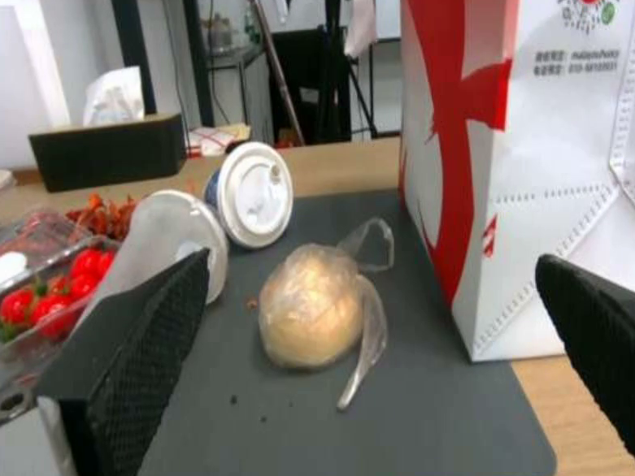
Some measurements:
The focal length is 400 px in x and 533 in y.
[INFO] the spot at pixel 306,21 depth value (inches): 105.1
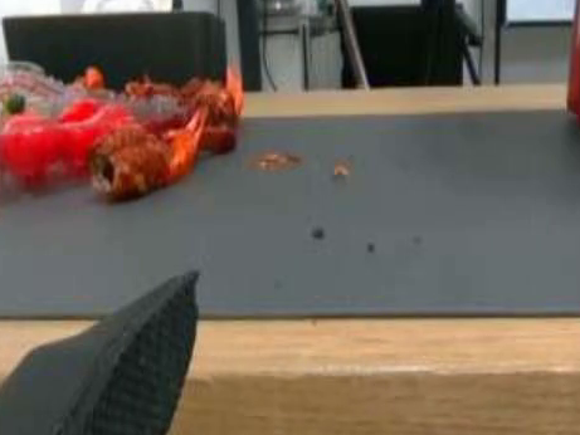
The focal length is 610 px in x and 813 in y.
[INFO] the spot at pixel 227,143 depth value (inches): 17.6
